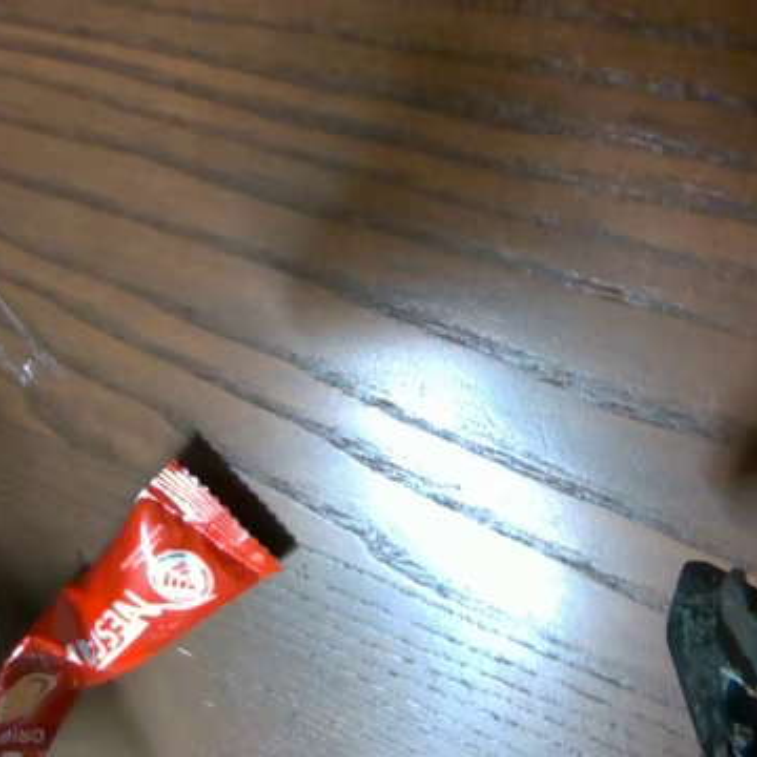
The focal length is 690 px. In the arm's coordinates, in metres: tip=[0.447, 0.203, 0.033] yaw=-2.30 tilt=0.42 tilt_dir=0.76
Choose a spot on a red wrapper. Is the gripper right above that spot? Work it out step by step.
Red wrapper: pixel (183, 560)
Where the gripper would land: (410, 481)
Offset right in the picture: about -0.049 m
Offset up in the picture: about -0.029 m
Picture right, in the arm's axes = (cos(yaw), sin(yaw)) = (cos(-2.30), sin(-2.30)) = (-0.666, -0.746)
Picture up, in the arm's axes = (-sin(yaw), cos(yaw)) = (0.746, -0.666)
Move = offset right * picture right + offset up * picture up = -0.049 * (-0.666, -0.746) + (-0.029) * (0.746, -0.666) = (0.011, 0.056) m
Goal = tip + move = (0.447, 0.203) + (0.011, 0.056) = (0.458, 0.259) m
Length of the move = sqrt(0.011^2 + 0.056^2) = 0.057 m
Lined up (within 0.02 m)? 0.057 >= 0.02, so no
